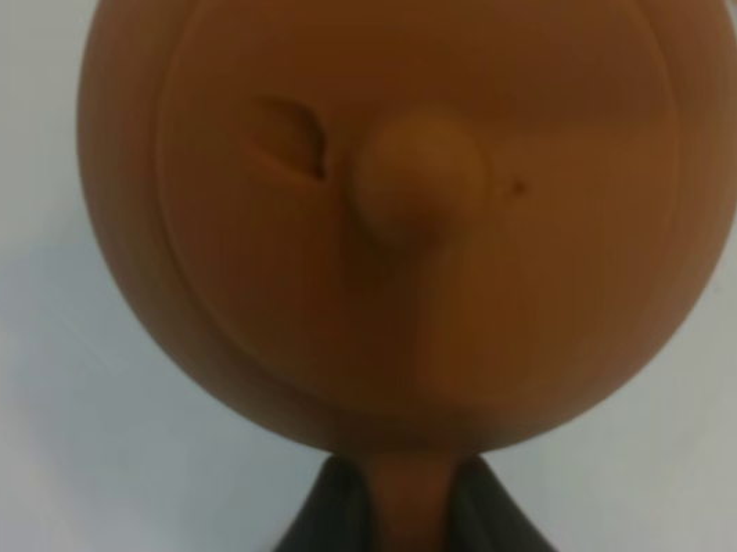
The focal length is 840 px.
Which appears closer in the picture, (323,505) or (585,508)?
(323,505)

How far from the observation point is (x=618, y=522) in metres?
0.245

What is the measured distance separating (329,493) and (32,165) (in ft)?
0.639

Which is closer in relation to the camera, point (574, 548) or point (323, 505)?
point (323, 505)

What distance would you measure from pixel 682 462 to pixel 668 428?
1.0 centimetres

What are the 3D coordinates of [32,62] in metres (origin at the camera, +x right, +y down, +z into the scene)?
(-0.100, -0.064, 0.255)

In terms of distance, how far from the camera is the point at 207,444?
0.261 meters

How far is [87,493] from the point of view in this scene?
0.891 ft

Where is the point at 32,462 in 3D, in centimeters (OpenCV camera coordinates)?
(-10.8, 6.0, 27.6)

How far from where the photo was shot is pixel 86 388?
0.877 feet

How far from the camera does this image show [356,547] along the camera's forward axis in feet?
0.311

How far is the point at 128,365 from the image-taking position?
0.860 ft

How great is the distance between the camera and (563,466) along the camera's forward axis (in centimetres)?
24.7

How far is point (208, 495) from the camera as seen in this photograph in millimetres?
265

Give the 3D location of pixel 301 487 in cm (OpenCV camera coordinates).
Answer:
(-2.0, 6.5, 25.8)

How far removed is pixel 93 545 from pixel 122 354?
0.210 feet

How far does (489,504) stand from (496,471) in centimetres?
15.7

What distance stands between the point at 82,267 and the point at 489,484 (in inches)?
7.51

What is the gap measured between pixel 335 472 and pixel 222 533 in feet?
0.551

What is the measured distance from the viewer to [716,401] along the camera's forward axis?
0.229 m

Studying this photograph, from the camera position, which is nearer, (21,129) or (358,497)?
(358,497)
